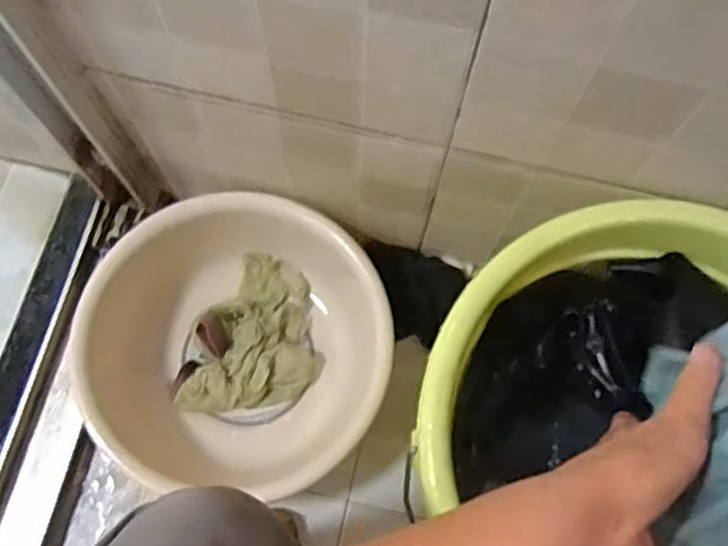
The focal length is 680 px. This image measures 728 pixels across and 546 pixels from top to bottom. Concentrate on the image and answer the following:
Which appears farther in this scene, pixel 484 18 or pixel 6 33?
pixel 6 33

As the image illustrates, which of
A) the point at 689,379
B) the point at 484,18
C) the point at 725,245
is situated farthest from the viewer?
the point at 725,245

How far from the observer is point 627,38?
40.4 cm

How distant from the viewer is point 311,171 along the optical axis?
0.665 m

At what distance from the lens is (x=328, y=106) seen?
55.0cm

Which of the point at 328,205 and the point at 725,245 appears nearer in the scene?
the point at 725,245

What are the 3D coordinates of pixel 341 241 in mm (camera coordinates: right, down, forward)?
(-24, -34, 722)

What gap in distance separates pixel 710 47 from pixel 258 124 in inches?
14.36

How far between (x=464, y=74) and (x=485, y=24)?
5.6cm

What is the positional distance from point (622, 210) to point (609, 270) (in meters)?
0.066

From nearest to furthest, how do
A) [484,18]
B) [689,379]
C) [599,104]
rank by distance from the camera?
[689,379] < [484,18] < [599,104]

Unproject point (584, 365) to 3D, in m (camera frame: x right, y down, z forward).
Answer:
(0.176, 0.074, 0.541)

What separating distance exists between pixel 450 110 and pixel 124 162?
37.9 cm

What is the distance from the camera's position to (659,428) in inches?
12.92

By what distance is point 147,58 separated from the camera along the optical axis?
1.805ft

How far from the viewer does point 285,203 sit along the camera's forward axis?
717mm

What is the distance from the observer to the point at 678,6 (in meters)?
0.367

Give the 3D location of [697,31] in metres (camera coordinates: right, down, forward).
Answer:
(0.187, -0.135, 0.382)

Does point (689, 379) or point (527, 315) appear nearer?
point (689, 379)

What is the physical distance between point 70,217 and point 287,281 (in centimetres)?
27.1

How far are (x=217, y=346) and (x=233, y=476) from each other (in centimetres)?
14.5

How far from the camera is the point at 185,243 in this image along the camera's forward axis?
0.743m

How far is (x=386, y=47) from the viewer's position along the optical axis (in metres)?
0.465
